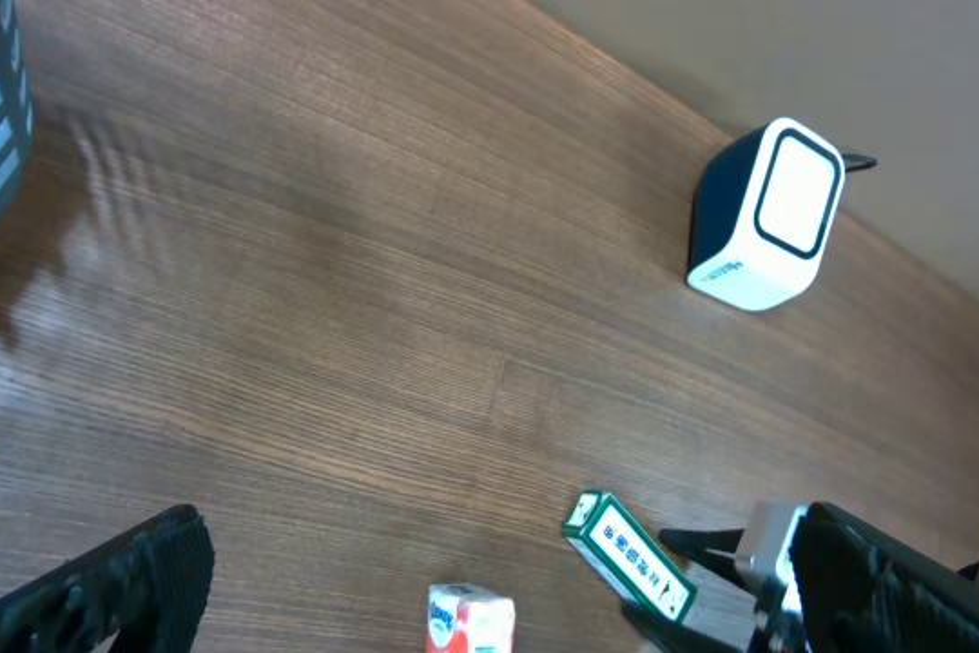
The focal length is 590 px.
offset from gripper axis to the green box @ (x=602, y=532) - 6 centimeters right, 20 centimeters down
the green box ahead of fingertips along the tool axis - 20 centimeters
